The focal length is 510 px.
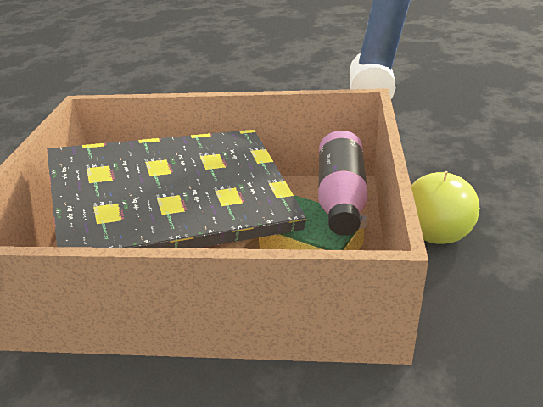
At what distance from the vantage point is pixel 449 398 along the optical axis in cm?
40.8

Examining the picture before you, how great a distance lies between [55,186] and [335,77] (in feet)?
1.954

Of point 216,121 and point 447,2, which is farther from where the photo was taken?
point 447,2

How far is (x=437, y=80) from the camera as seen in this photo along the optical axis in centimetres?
90.6

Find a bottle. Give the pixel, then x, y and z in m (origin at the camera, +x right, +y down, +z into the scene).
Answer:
(342, 181), at (0.069, -0.022, 0.497)

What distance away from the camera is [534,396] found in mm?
405

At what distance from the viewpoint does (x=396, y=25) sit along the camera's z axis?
0.605m

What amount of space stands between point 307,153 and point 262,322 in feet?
0.955

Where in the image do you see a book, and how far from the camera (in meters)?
(170, 192), 0.513 meters

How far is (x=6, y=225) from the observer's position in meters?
0.508

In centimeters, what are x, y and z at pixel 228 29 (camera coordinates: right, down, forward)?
(-10.2, -41.7, 121.9)

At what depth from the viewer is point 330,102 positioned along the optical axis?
0.611 m

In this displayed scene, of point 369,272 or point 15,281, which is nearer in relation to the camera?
point 369,272

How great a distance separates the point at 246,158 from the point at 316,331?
22.9 cm

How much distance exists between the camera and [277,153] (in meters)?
0.660

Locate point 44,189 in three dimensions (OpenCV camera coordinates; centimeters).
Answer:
(-25.7, -1.6, 57.6)

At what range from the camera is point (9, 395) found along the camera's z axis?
1.429 feet

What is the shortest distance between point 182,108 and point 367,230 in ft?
0.887
